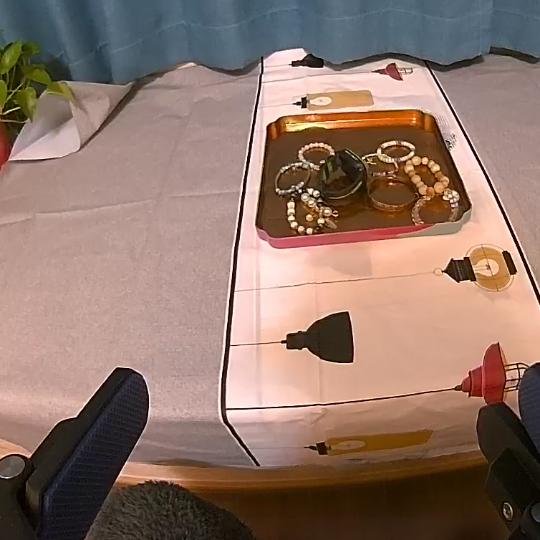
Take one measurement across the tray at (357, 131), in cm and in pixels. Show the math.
True span ≈ 26.0 cm
Edge pixels: (261, 183), (456, 166)
Apparent span = √((456 − 261)² + (183 − 166)²) = 196 px
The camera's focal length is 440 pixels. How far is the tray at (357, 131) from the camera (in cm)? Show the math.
Depth = focal length × true span / apparent span = 440 × 26.0 / 196 = 58.4 cm
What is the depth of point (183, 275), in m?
0.477
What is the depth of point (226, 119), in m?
0.699
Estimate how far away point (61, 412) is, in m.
0.369
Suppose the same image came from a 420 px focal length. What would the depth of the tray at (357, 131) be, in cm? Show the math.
Depth = focal length × true span / apparent span = 420 × 26.0 / 196 = 55.7 cm
